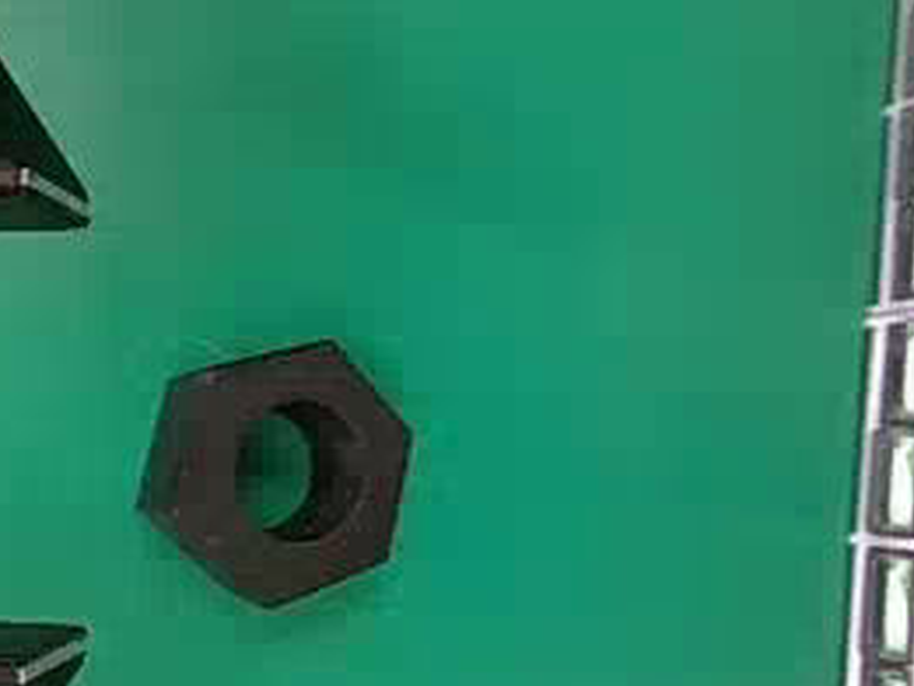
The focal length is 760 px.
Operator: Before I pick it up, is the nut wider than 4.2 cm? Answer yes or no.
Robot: Yes
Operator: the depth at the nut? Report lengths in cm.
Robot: Depth: 25.0 cm.
